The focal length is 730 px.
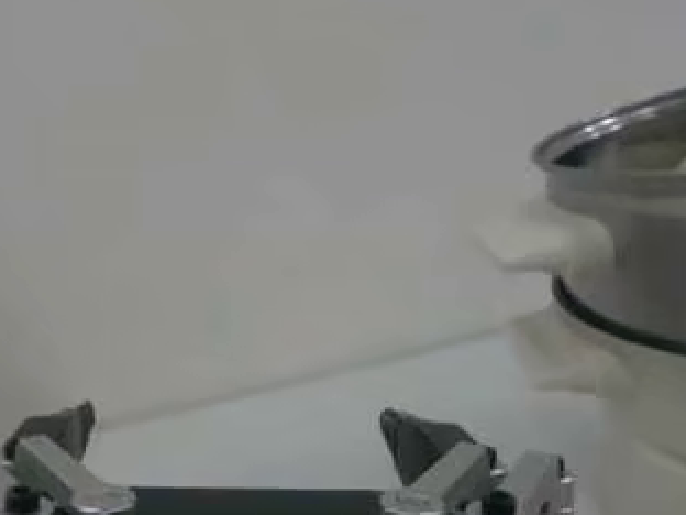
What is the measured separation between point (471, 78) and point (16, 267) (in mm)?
449

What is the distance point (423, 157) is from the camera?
2.208ft

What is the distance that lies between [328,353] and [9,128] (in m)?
0.362

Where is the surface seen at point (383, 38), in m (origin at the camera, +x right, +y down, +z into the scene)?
(0.033, -0.190, 0.647)

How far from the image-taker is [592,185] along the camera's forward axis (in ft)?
1.068

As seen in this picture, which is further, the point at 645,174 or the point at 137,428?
the point at 137,428

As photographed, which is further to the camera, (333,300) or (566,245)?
(333,300)

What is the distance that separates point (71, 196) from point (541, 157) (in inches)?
16.62

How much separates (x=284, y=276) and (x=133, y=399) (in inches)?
7.54

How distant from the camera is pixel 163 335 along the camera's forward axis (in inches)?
26.52

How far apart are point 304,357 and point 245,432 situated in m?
0.106

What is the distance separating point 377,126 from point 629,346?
0.379m

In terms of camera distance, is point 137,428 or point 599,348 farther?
point 137,428

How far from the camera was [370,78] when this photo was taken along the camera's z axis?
2.140 feet

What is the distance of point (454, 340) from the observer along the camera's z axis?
70.9 centimetres

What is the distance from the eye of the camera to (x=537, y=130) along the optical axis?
0.684m

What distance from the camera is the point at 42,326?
0.659m

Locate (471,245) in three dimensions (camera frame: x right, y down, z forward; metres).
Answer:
(0.113, -0.011, 0.695)

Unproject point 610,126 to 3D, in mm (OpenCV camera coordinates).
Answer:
(144, -72, 432)

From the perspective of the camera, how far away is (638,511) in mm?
368

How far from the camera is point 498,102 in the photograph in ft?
2.210

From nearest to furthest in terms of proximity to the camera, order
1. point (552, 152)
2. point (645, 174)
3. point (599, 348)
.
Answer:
point (645, 174) < point (599, 348) < point (552, 152)

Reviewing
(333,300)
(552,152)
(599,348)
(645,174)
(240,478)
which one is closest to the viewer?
(645,174)
